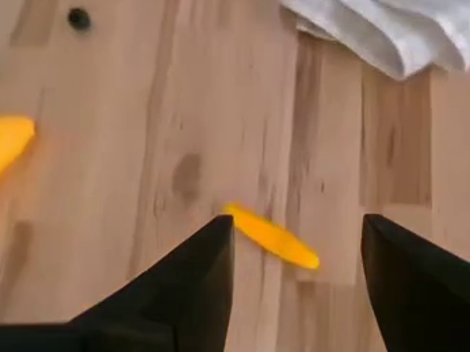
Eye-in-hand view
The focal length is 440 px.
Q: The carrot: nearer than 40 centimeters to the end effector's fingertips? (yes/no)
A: Yes.
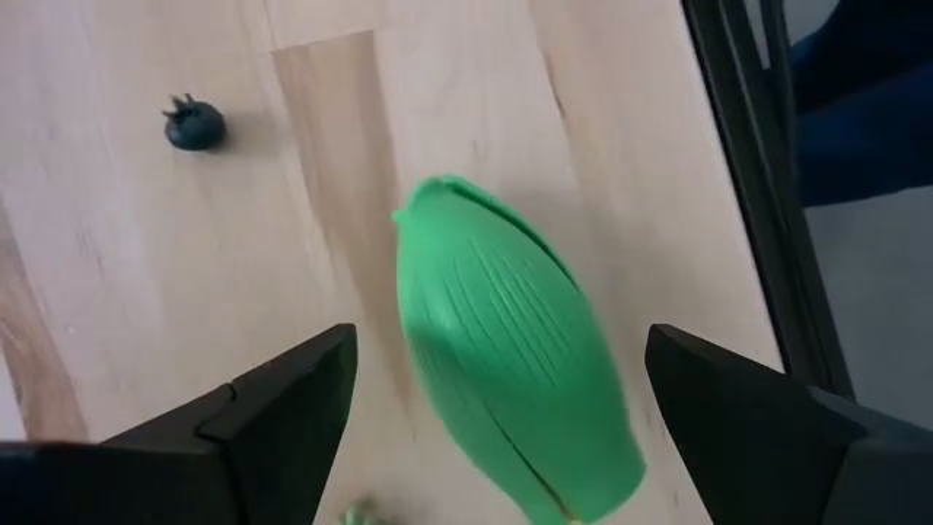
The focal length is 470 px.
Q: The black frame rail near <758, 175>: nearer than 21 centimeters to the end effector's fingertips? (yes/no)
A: Yes.
